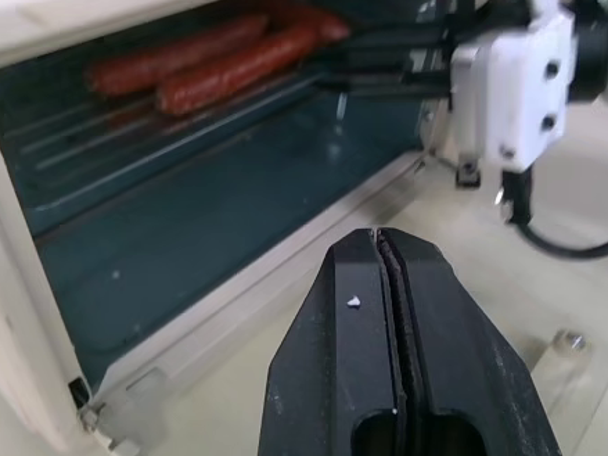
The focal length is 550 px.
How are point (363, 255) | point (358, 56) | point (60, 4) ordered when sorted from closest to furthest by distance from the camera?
point (363, 255)
point (60, 4)
point (358, 56)

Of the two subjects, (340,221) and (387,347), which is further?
(340,221)

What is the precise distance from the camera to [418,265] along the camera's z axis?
0.08 metres

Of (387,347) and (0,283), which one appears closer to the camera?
(387,347)

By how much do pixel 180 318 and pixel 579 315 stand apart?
21.0 cm

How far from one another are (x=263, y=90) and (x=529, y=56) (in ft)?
0.42

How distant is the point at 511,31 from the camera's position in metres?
0.20

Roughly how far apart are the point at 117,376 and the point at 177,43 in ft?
0.50

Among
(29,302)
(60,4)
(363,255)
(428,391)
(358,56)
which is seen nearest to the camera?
(428,391)

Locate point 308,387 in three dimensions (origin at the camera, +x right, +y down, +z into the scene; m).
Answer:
(0.001, 0.018, 0.063)

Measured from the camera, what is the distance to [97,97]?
26.2 cm

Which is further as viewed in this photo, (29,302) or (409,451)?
(29,302)

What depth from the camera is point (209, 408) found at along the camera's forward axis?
243 mm

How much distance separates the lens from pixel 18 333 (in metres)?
0.16

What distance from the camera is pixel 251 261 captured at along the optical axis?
0.28m

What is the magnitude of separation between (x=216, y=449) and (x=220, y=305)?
0.06 meters

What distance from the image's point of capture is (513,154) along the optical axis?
20.6cm

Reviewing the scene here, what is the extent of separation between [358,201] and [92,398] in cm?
16.8

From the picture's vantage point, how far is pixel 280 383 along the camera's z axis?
64mm

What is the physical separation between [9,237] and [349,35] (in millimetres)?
177

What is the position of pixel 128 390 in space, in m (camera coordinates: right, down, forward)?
(-0.070, 0.065, 0.226)

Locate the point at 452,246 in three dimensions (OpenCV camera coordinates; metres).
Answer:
(0.089, 0.011, 0.325)

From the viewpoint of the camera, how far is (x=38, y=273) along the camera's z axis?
15.9 centimetres
